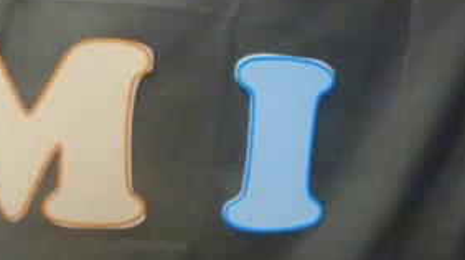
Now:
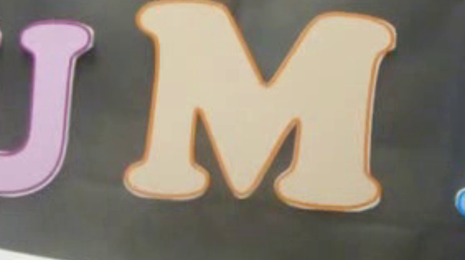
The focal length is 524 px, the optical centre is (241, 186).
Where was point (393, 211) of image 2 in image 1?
[162, 226]
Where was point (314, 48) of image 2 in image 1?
[71, 75]
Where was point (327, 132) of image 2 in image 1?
[88, 155]
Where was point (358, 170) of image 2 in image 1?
[121, 189]
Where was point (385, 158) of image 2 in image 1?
[149, 177]
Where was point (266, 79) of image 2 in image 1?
[27, 108]
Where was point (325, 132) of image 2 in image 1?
[86, 155]
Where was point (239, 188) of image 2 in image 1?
[11, 211]
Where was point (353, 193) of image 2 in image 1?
[118, 211]
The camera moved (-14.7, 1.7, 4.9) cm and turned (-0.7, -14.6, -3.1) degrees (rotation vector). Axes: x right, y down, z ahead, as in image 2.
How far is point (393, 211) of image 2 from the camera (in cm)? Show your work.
Match in image 1: (162, 226)
Lens distortion: too large to triangulate
Depth ≈ 72.5 cm
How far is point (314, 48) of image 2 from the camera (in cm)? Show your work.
Match in image 1: (71, 75)
Lens distortion: too large to triangulate
Depth ≈ 69.4 cm
